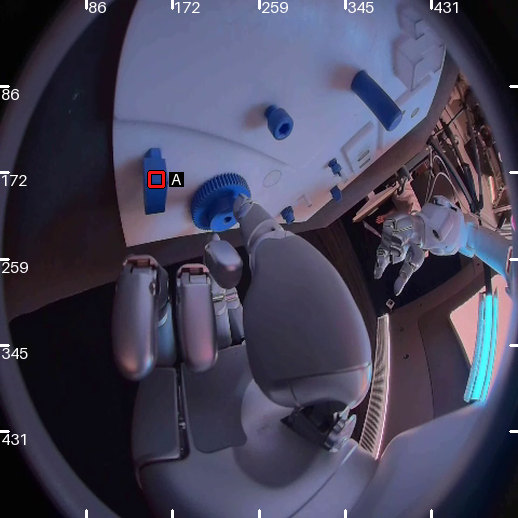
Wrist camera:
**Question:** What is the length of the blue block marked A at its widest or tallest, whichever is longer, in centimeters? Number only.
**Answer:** 3.2

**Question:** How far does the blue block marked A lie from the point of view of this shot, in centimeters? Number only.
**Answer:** 6.0

